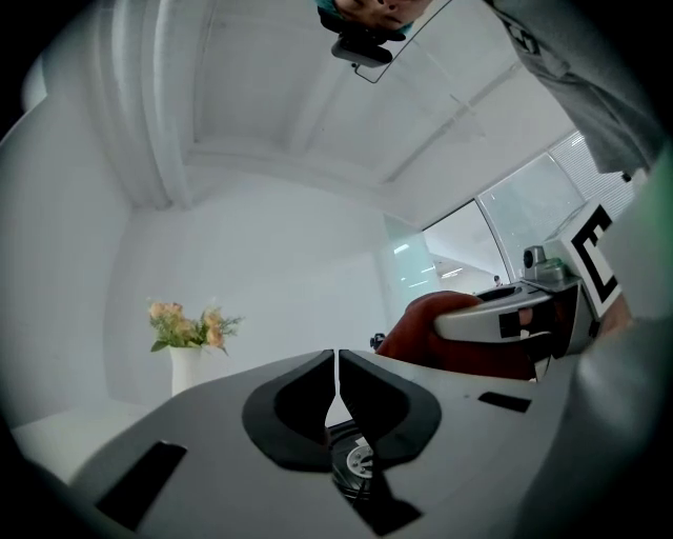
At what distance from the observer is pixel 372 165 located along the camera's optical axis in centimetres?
206.1

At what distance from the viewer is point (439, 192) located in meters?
1.806

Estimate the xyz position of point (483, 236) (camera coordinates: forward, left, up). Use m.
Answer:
(1.725, -2.023, 0.499)

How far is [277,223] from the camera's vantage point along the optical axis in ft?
3.833

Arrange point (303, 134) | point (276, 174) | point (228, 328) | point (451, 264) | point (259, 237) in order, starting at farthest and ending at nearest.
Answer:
point (451, 264) > point (303, 134) > point (276, 174) > point (259, 237) > point (228, 328)

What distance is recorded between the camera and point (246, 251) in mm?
997

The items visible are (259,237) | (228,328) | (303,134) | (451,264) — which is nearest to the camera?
(228,328)

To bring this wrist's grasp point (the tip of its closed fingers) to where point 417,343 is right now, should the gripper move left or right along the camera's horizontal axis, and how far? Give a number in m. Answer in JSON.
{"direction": "right", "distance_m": 0.066}

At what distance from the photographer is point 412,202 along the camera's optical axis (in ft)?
6.976

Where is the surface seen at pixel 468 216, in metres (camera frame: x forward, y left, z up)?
(1.707, -1.749, 0.747)

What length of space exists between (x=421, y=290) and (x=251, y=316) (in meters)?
1.758

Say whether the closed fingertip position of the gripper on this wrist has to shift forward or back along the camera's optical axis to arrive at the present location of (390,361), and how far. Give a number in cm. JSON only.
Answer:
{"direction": "back", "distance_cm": 2.9}

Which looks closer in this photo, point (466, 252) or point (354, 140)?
point (354, 140)

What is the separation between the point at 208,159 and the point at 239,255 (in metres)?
1.093

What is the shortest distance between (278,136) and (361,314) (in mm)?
2246

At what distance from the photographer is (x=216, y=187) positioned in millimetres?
1015

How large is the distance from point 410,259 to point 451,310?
1879 millimetres

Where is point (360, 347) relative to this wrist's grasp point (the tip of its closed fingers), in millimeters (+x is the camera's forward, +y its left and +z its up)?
(1064, -171, -542)

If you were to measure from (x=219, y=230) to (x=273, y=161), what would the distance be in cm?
98.4

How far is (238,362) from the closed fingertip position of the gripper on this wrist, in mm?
1001

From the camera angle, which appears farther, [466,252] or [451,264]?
[451,264]

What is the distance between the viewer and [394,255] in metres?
1.709

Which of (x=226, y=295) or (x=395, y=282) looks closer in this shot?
(x=226, y=295)

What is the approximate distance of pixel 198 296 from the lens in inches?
30.38

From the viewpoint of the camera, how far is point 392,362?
80 mm

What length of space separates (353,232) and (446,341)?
1469mm

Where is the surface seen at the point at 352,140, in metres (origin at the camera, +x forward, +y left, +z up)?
(1.732, -0.202, 1.730)
